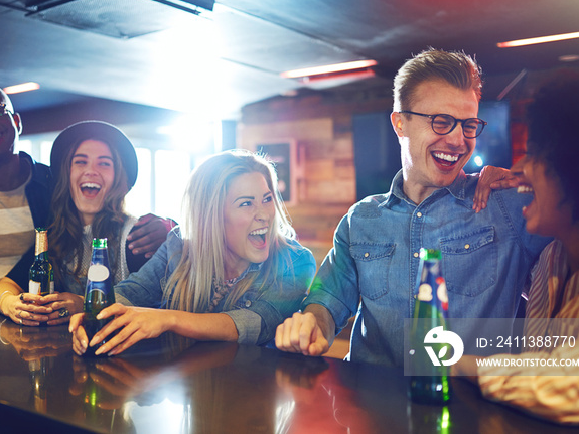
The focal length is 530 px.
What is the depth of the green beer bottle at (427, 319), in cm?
91.9
